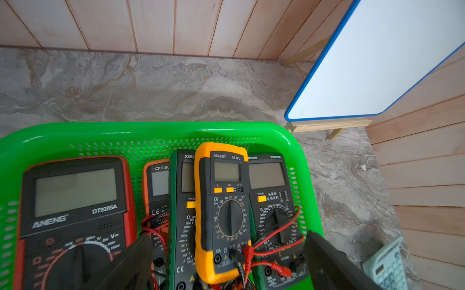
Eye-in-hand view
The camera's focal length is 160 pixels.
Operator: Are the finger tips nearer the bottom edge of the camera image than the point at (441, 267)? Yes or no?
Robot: No
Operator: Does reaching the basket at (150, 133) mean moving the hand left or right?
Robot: left
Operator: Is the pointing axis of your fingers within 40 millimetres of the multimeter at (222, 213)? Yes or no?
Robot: No
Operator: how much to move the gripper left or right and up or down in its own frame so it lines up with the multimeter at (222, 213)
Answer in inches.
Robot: left: 0.3, then down: 2.0
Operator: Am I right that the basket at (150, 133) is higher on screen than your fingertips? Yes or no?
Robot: Yes
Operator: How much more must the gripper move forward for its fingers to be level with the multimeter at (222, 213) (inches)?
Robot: 2.6
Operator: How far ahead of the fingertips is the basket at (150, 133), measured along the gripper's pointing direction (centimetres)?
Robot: 11.5
